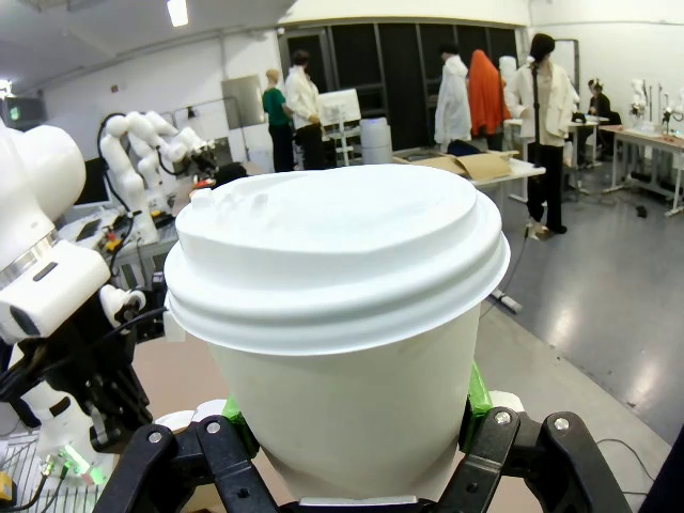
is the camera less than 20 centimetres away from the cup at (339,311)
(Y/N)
Y.
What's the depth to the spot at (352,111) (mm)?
4946 millimetres.
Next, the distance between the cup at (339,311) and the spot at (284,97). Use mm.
Best guess: 4475 millimetres.
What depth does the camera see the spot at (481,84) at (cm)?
That's 406.8 centimetres.
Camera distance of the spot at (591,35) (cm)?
About 433.0 centimetres from the camera.
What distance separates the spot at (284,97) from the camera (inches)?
Depth: 160.4 inches.
